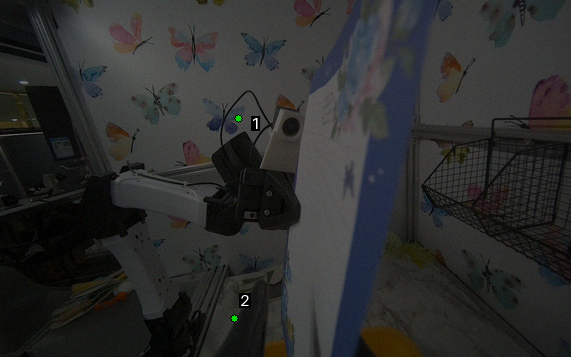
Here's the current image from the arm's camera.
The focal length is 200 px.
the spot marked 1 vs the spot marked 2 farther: The spot marked 1
